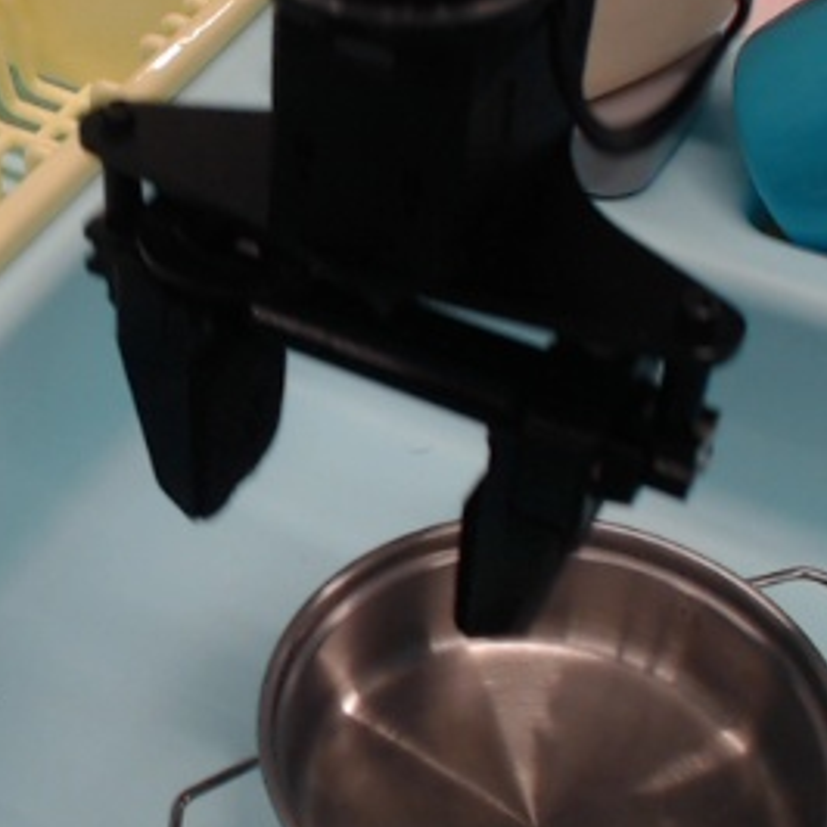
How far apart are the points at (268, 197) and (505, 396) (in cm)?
4.4
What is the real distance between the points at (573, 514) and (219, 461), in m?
0.07
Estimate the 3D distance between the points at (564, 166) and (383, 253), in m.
0.04
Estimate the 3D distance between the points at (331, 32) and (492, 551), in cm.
8.8
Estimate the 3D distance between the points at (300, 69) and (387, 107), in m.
0.01
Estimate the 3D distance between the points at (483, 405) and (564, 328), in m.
0.03
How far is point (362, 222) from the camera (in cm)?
25.6
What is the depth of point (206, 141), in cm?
28.1
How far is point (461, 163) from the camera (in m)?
0.24
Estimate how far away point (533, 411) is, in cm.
26.3
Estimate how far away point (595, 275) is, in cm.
25.6
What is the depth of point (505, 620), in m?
0.29
